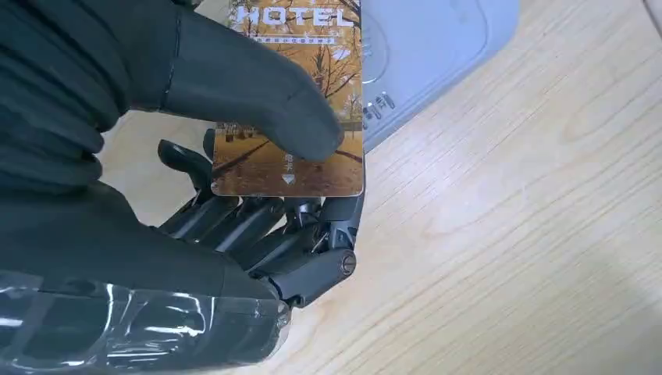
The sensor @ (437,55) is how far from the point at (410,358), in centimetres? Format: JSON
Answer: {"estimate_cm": 20}
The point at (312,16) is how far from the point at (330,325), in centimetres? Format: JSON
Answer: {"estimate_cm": 18}
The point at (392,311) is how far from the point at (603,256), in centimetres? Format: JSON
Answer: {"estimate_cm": 14}
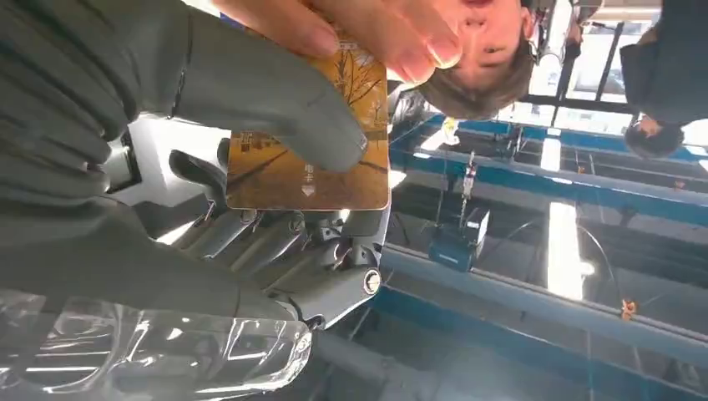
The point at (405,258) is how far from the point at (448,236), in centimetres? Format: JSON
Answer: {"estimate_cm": 51}
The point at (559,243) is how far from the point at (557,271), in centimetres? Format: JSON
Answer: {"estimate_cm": 29}
